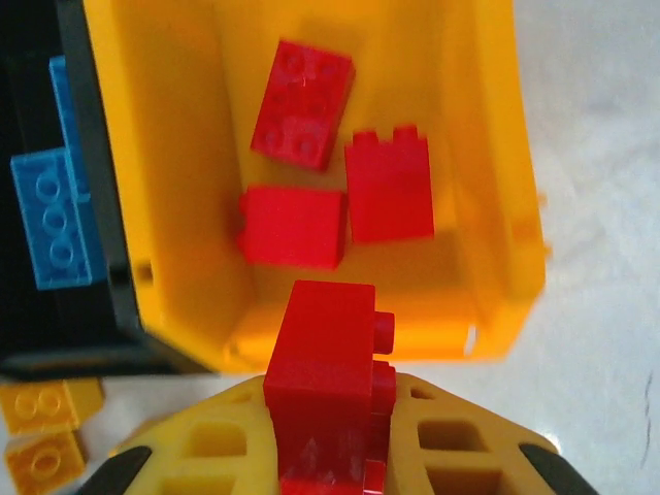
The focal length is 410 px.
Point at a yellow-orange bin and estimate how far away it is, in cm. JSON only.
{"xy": [184, 66], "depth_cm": 15.6}
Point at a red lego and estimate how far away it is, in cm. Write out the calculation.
Position in the image: (310, 79)
Opposite edges: (287, 162), (319, 49)
Size in the image = √((319 − 287)² + (162 − 49)²) = 117 px
True size ≈ 4.8 cm
Depth = focal length × true size ÷ size in the image = 410 × 4.8 ÷ 117 = 16.8 cm
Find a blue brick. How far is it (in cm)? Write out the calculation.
Position in the image: (60, 224)
Opposite edges: (44, 152), (73, 286)
Size in the image = √((73 − 44)² + (286 − 152)²) = 137 px
True size ≈ 6.5 cm
Depth = focal length × true size ÷ size in the image = 410 × 6.5 ÷ 137 = 19.5 cm
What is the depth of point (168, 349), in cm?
15.1
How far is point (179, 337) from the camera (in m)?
0.140
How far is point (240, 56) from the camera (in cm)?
18.9
